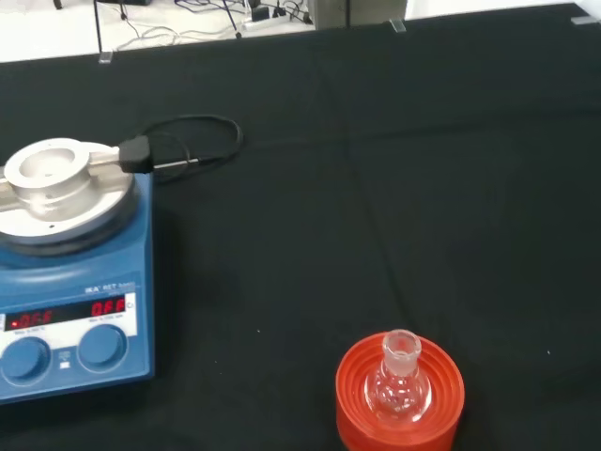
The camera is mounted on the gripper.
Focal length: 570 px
1. What's the z-distance of the flask at (400, 387) from the camera, in centimeters?
42.0
2. What's the z-distance of the stand at (442, 407) from the camera, in centimeters?
42.4
3. What does the flask at (400, 387) measure across, in centimeters?
4.6
